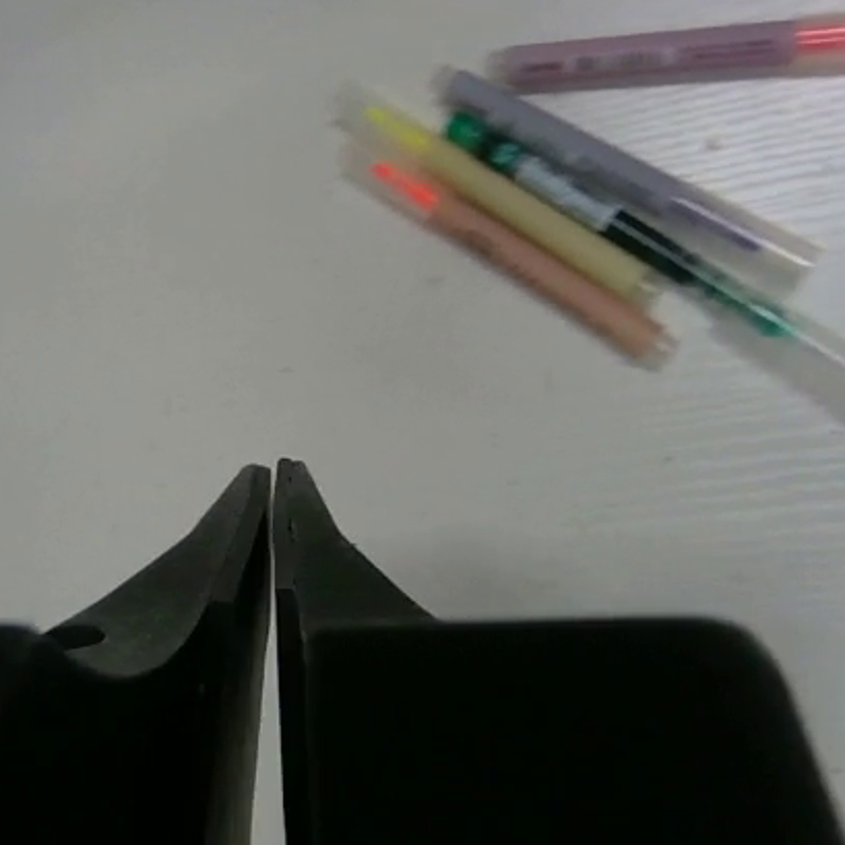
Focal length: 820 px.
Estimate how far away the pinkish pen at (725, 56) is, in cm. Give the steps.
True size: about 1.5 cm
Edge pixels: (722, 25), (728, 80)
Size in pixels = sqrt((728 - 722)^2 + (80 - 25)^2) = 55 px
Depth = focal length * true size / size in pixels = 820 * 1.5 / 55 = 22.4 cm
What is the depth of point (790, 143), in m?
0.22
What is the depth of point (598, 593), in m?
0.24
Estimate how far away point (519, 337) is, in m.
0.25
